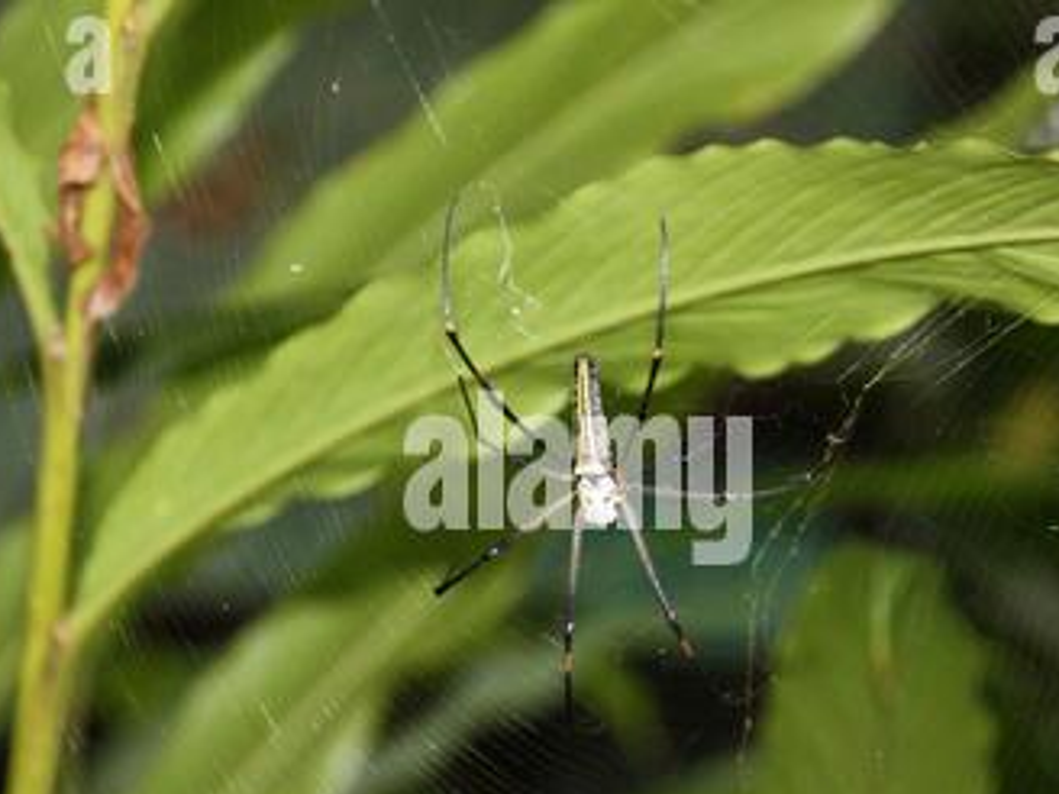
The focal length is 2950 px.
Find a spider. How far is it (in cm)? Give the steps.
Pixel: (586, 463)
Opposite edges: (450, 211), (566, 708)
Size in pixels = √((566 − 450)² + (708 − 211)²) = 510 px
True size ≈ 12.5 cm
Depth = focal length × true size / size in pixels = 2950 × 12.5 / 510 = 72.3 cm
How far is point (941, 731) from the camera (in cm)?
71.7
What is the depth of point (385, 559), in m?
0.670
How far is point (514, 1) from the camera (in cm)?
66.9
